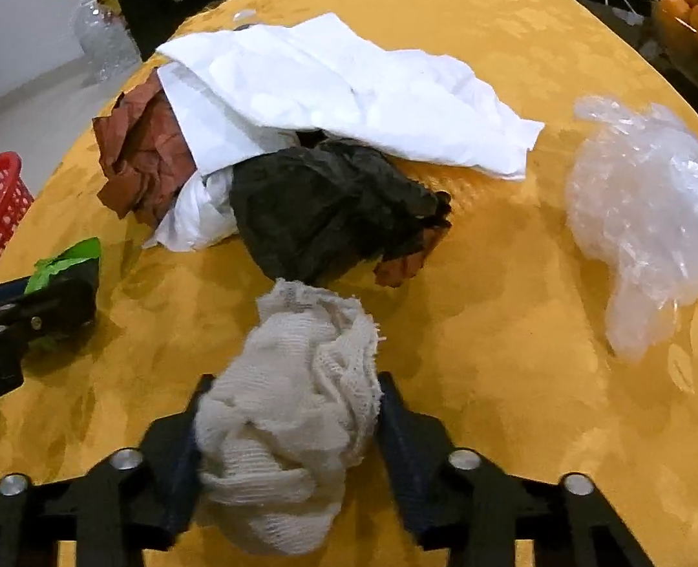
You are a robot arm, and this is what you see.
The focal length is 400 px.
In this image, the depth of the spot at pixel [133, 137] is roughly 15.6 cm.
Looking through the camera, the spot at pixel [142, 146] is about 15.9 cm away.
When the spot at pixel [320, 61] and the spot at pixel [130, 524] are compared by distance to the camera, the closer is the spot at pixel [130, 524].
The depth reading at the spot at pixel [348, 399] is 9.9 cm.
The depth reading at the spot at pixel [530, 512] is 6.6 cm.
